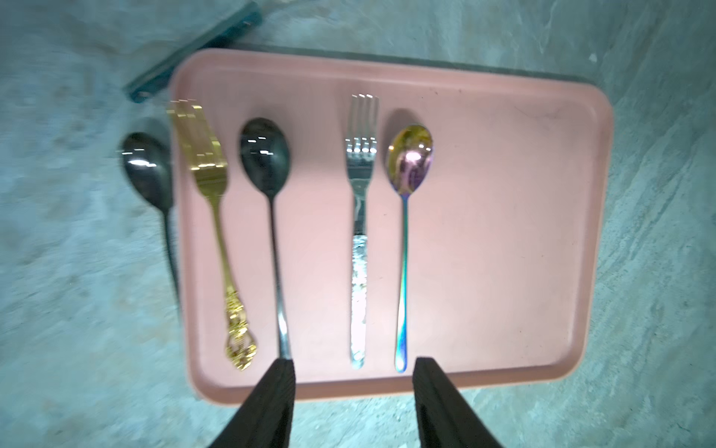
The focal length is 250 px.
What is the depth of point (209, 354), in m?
0.226
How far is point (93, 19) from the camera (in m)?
0.191
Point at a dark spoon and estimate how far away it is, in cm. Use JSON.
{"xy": [265, 155], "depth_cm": 19.6}
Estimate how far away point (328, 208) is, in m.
0.225
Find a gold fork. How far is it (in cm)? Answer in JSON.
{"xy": [206, 155], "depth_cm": 20.5}
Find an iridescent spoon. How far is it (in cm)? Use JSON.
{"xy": [409, 163], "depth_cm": 21.4}
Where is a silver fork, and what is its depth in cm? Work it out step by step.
Position in the image: (360, 232)
Endpoints: (352, 363), (363, 94)
Size in pixels = √((363 − 352)² + (363 − 94)²) = 269 px
True size ≈ 23.3 cm
Distance from the camera = focal length × true size ÷ size in pixels = 250 × 23.3 ÷ 269 = 21.7 cm
